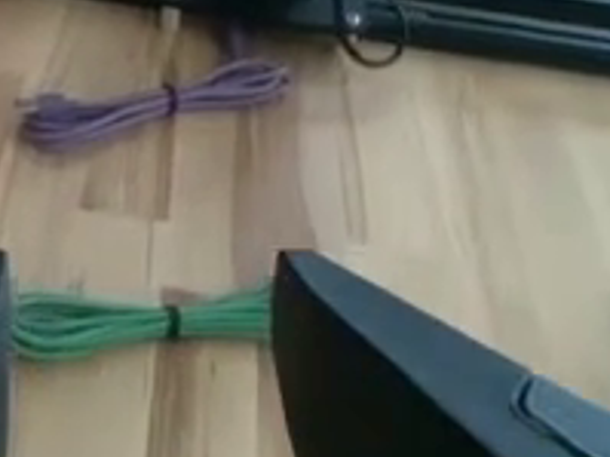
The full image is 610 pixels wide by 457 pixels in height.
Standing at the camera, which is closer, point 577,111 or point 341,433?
point 341,433

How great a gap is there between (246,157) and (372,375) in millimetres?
459

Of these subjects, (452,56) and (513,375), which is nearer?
(513,375)

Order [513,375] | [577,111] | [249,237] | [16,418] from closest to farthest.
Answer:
1. [513,375]
2. [16,418]
3. [249,237]
4. [577,111]

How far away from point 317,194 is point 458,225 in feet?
0.24

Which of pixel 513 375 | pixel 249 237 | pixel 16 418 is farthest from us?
pixel 249 237

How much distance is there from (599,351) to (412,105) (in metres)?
0.17

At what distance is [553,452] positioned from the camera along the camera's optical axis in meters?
0.07

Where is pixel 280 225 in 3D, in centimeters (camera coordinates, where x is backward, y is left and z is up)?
(-51.2, 1.4, 0.2)

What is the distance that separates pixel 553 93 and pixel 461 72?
0.178 feet

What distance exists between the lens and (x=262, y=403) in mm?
437

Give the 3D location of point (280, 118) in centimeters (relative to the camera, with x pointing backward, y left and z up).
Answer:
(-56.8, 1.5, 6.2)

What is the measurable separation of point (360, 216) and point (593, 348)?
12.0 centimetres

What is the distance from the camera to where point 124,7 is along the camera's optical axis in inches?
23.94

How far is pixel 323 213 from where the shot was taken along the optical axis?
526 millimetres

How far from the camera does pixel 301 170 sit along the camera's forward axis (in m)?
0.54

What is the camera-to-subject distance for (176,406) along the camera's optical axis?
0.42 meters

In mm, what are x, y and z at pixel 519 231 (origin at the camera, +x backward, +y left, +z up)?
(-552, -105, 0)

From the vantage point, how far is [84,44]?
573 mm

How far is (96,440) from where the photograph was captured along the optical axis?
0.40 m

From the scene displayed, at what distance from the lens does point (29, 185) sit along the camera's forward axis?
48.5cm

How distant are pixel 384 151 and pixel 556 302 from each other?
11.7 centimetres

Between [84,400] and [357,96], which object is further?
[357,96]
